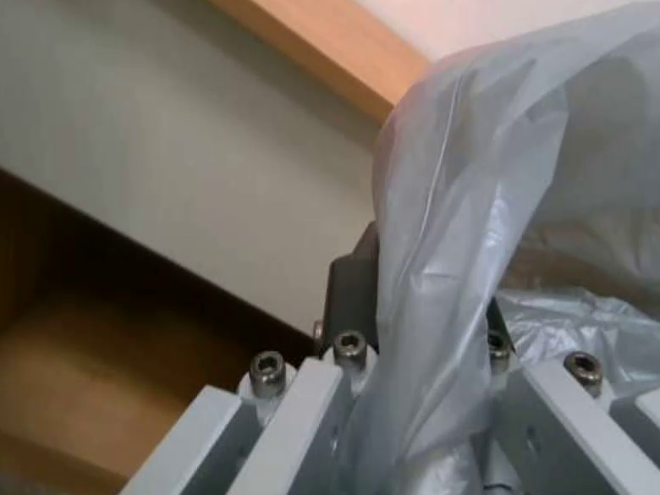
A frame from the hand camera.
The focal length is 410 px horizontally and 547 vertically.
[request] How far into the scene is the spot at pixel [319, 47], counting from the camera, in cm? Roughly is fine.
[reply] 24 cm
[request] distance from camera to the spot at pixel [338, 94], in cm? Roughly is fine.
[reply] 25 cm
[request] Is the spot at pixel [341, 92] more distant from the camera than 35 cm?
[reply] no
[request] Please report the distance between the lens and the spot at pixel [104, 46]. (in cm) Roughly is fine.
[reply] 25 cm
